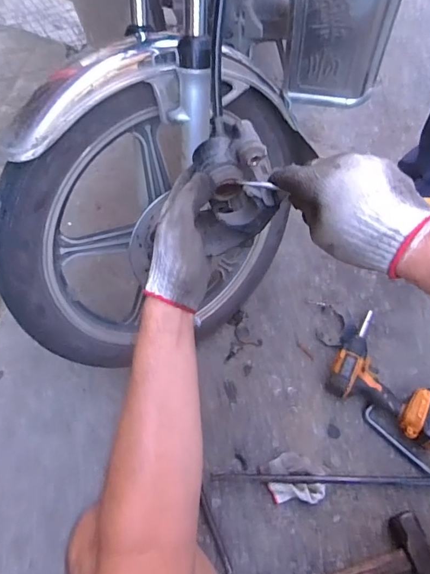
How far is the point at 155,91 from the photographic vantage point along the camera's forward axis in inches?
23.29

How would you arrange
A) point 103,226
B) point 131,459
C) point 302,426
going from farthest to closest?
1. point 103,226
2. point 302,426
3. point 131,459

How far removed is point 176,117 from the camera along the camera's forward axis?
0.593 metres

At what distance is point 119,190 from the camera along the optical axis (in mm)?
1236

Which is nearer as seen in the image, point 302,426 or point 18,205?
point 18,205

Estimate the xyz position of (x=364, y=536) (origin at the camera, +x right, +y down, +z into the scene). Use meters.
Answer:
(0.284, 0.472, 0.824)

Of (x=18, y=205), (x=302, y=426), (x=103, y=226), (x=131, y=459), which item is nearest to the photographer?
(x=131, y=459)

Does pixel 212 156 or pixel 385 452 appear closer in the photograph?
pixel 212 156

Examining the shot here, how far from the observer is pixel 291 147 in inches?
31.83

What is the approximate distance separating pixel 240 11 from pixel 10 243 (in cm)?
68.1

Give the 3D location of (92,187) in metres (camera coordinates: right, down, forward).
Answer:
(-0.352, -0.286, 1.196)

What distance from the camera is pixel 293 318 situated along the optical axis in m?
1.022

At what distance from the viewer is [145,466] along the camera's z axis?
1.220 ft

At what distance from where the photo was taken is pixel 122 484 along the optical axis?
37.0 centimetres

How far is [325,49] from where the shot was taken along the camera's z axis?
0.791m

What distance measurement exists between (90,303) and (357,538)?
2.596ft

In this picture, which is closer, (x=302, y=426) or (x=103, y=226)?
(x=302, y=426)

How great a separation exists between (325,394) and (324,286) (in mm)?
276

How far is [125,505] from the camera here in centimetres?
36.4

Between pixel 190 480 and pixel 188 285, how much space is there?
17.7 centimetres

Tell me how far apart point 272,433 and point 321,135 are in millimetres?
917

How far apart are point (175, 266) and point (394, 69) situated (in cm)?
148.2

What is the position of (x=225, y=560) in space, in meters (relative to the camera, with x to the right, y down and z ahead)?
(0.020, 0.510, 0.820)
